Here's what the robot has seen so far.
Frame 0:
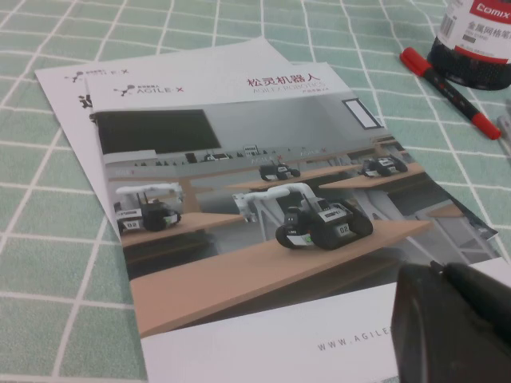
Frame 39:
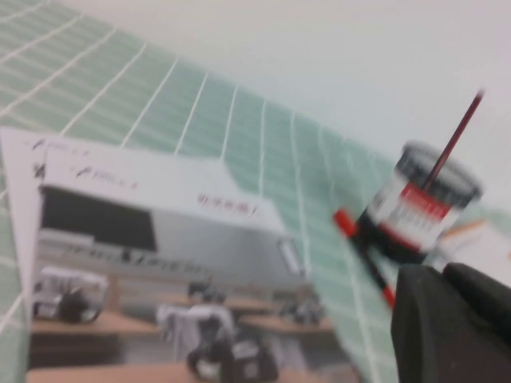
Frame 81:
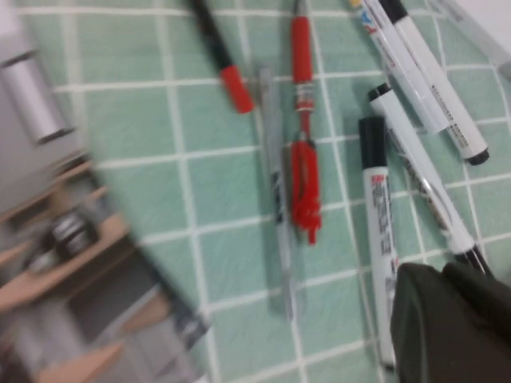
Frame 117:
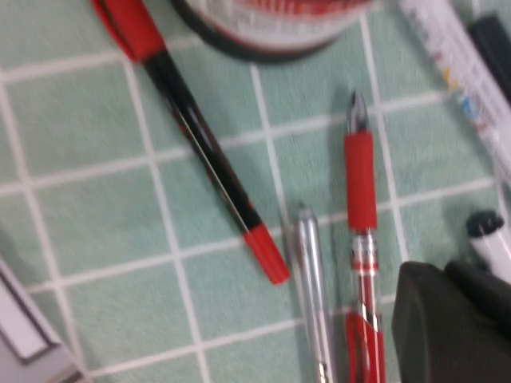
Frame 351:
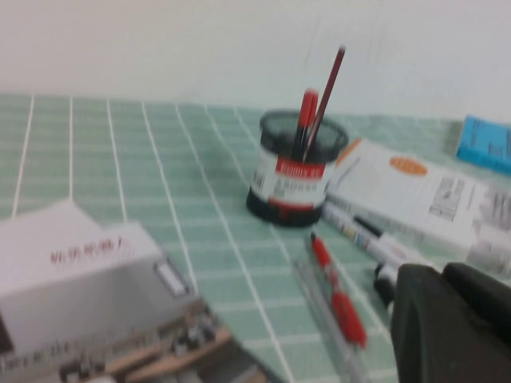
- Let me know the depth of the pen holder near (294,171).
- 0.513 m
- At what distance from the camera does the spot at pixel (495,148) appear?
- 0.816 m
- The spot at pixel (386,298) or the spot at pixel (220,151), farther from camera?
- The spot at pixel (220,151)
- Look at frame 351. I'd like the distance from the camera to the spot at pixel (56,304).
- 0.397 m
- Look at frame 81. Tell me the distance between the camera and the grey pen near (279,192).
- 0.282 m
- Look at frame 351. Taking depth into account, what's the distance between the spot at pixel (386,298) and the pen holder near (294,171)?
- 0.157 m
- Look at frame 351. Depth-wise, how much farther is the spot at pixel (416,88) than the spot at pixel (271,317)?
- 0.479 m
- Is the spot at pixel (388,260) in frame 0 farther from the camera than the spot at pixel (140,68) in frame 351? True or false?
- False
